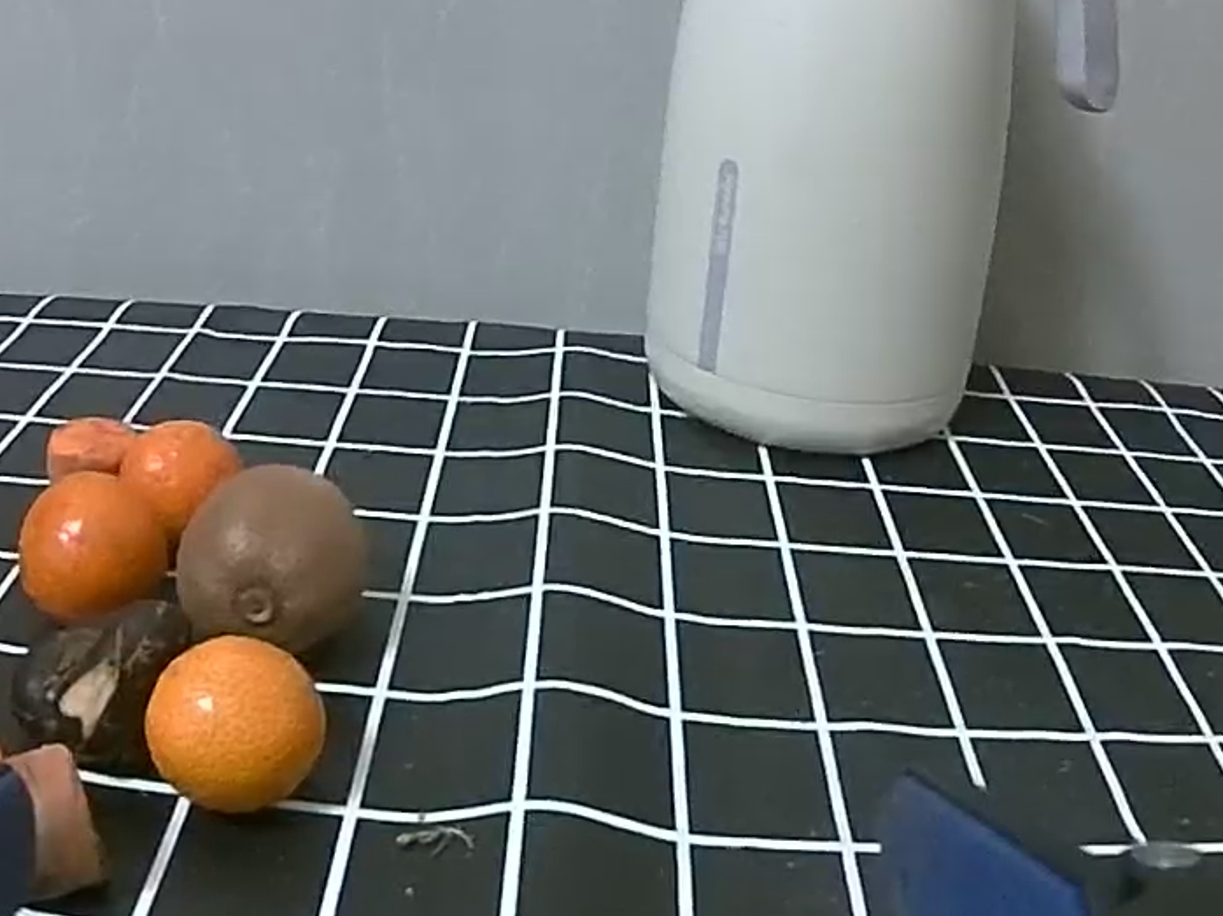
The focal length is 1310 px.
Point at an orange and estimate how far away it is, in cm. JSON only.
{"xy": [233, 722], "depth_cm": 27.7}
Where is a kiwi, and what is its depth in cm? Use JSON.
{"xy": [274, 549], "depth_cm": 33.0}
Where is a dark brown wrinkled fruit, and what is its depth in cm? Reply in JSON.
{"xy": [88, 675], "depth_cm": 29.1}
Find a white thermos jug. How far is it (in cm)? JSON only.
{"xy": [838, 90], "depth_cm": 41.7}
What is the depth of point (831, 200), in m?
0.431
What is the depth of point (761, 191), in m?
0.439
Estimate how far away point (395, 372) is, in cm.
52.6
